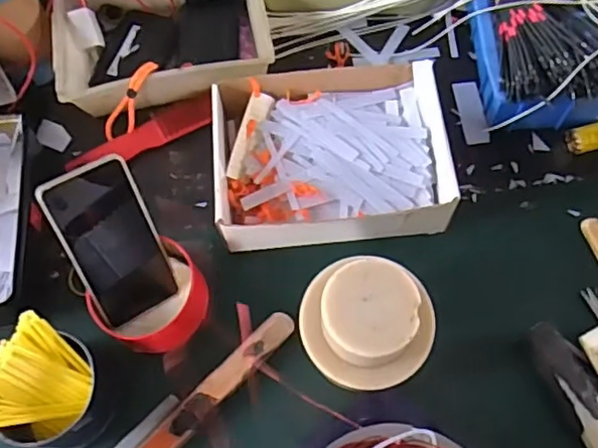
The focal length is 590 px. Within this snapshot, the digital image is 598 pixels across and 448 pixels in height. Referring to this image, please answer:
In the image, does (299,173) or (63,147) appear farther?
(63,147)

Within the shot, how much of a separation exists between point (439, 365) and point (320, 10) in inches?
18.14

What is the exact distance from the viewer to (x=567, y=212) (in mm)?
658

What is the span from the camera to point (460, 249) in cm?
64.0

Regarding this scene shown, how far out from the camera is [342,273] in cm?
47.4

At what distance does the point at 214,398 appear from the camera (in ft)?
1.864

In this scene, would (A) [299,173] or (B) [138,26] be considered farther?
(B) [138,26]

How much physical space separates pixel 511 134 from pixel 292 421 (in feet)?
1.356

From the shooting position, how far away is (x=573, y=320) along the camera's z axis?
1.979 feet

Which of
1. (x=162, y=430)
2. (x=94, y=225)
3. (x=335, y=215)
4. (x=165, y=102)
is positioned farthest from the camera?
(x=94, y=225)

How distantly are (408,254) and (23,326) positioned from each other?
14.78 inches

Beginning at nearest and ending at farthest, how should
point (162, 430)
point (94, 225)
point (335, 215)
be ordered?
point (162, 430)
point (335, 215)
point (94, 225)

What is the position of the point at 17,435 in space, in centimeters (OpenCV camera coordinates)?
(-25.7, 19.3, 55.7)

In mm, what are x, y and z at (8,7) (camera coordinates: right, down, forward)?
(-339, -253, 699)

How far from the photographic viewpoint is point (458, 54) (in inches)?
28.96

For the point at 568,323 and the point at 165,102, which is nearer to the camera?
the point at 568,323

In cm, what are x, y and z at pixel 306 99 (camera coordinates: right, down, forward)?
(0.9, -14.2, 66.8)

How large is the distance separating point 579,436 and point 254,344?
32.0 cm

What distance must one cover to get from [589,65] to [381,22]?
286 millimetres

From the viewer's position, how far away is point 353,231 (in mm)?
616

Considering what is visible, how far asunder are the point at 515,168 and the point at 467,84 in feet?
0.424

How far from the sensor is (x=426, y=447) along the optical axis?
1.348ft

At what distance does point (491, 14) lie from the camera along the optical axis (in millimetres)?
663
